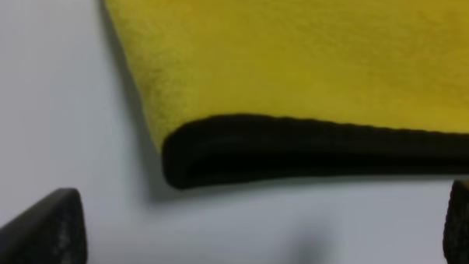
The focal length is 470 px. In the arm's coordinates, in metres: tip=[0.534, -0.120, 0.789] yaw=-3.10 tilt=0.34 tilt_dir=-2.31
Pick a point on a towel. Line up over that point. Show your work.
Towel: pixel (327, 148)
Where the gripper would land: (241, 186)
Offset right in the image ~ 0.026 m
Offset up in the image ~ 0.012 m
Image right, in the arm's axes = (cos(yaw), sin(yaw)) = (cos(-3.10), sin(-3.10)) = (-0.999, -0.042)
Image up, in the arm's axes = (-sin(yaw), cos(yaw)) = (0.042, -0.999)
Move = offset right * image right + offset up * image up = 0.026 * (-0.999, -0.042) + 0.012 * (0.042, -0.999) = (-0.025, -0.013) m
New position = tip + move = (0.534, -0.120) + (-0.025, -0.013) = (0.509, -0.133) m
Distance to move = sqrt((-0.025)**2 + (-0.013)**2) = 0.028 m
Already lined up (within 0.02 m)? 0.028 >= 0.02, so no
